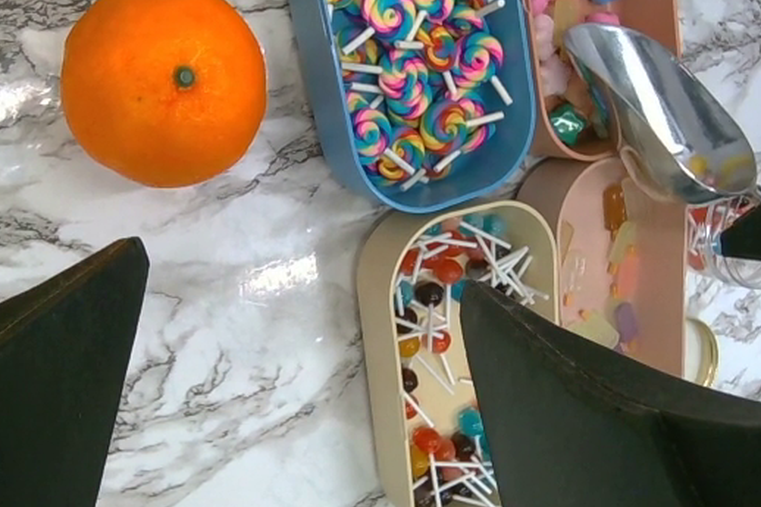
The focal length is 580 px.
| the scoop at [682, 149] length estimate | 9 centimetres |
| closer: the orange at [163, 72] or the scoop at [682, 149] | the orange |
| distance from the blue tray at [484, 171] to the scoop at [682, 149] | 9 centimetres |
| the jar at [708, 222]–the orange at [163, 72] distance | 34 centimetres |
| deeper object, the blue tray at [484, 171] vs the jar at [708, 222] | the jar |
